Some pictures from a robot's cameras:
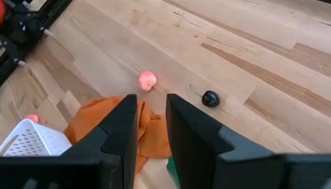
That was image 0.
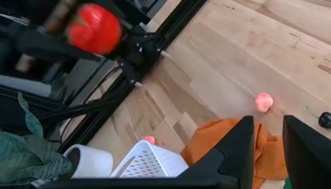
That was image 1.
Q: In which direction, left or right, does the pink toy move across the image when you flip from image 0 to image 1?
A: right
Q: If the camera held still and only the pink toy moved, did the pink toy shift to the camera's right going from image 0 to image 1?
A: yes
